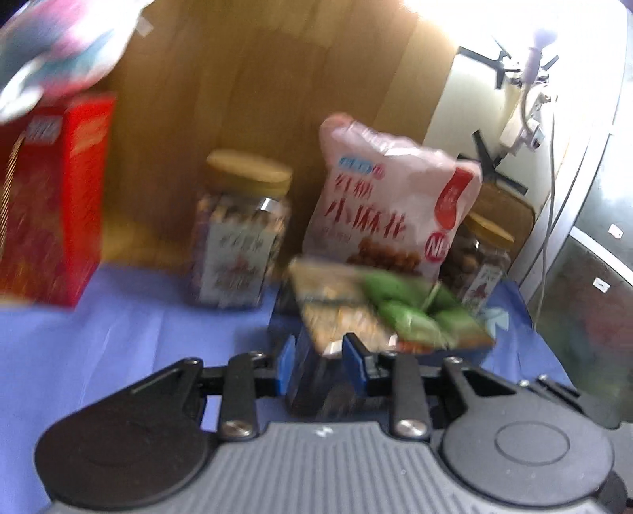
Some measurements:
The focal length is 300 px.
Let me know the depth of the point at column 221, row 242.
The point at column 221, row 242 sits about 0.260 metres away.
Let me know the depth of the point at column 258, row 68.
The point at column 258, row 68 sits about 0.257 metres away.
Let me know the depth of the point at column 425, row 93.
The point at column 425, row 93 sits about 0.328 metres away.
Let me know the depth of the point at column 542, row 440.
The point at column 542, row 440 sits about 0.043 metres away.
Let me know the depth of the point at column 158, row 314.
The point at column 158, row 314 sits about 0.257 metres away.
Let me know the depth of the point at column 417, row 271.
The point at column 417, row 271 sits about 0.367 metres away.
